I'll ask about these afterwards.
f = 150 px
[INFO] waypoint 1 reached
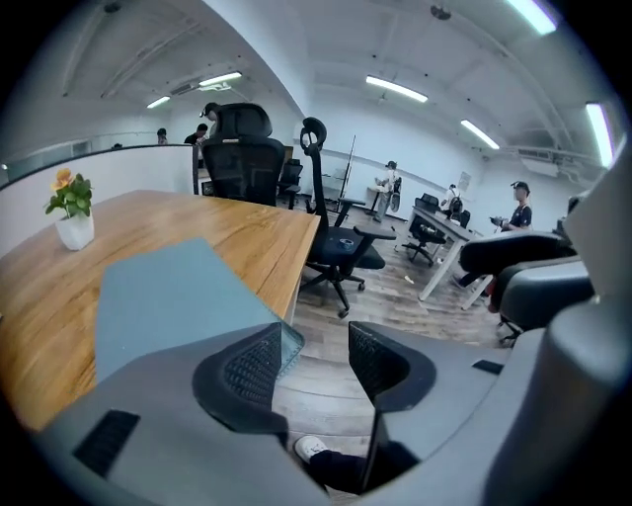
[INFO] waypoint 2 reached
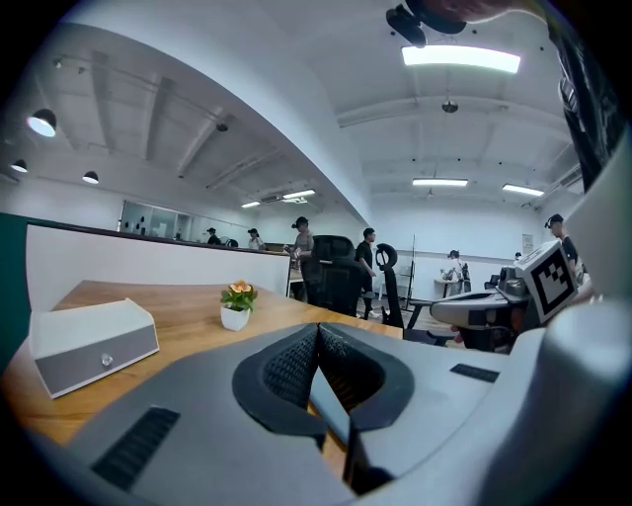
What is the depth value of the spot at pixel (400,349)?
0.06m

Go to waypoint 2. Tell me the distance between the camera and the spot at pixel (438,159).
2.51m

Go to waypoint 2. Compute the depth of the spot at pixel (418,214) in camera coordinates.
3.81m

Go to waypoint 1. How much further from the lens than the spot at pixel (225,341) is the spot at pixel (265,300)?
0.09m

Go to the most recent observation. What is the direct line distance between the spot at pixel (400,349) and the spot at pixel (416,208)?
4.97m

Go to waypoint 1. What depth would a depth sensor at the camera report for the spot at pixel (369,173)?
3.78m

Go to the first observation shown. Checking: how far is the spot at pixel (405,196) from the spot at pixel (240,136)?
4.62m

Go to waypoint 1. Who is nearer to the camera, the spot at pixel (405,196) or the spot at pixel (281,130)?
the spot at pixel (281,130)

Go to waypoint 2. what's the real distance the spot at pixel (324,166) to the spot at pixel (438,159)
2.86m

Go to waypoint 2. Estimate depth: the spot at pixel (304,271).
1.19m

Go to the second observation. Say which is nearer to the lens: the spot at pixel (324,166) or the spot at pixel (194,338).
the spot at pixel (194,338)

